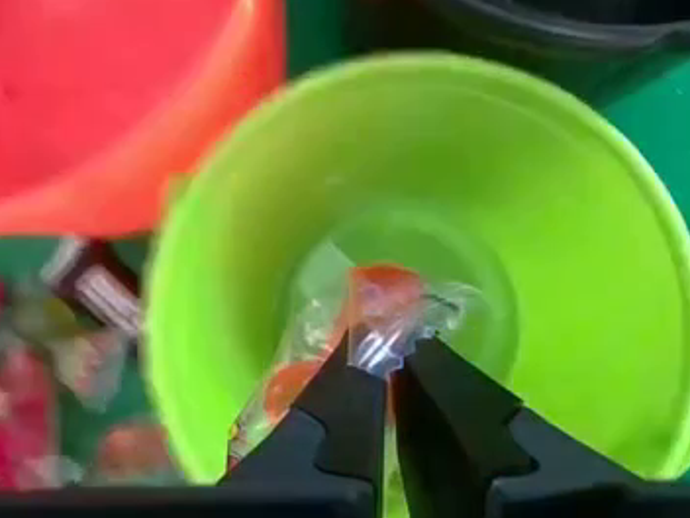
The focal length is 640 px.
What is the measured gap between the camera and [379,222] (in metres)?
0.259

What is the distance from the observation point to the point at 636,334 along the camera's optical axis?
0.661ft

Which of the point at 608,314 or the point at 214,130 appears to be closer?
the point at 214,130

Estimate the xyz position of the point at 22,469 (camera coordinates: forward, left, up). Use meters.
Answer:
(0.261, 0.133, -0.087)

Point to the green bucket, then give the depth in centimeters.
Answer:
(620, 224), 20.0 centimeters

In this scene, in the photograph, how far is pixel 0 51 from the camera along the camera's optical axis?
0.913 ft

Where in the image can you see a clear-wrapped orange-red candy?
(379, 307)

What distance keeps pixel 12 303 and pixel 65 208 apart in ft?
0.455

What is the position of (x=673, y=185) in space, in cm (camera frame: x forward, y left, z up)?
(28.7, -14.7, 3.3)

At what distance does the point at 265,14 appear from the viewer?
0.166 m

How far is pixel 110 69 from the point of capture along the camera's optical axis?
0.281 m

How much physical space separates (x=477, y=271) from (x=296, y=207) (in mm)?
79

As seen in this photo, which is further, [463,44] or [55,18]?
[55,18]

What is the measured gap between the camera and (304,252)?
0.845ft

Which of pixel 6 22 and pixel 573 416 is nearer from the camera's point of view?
pixel 573 416

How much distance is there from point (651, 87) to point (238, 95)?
20.7cm

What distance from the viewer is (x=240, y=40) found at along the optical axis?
0.156 metres

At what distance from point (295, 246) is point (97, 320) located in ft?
0.323

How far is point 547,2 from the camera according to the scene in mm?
285
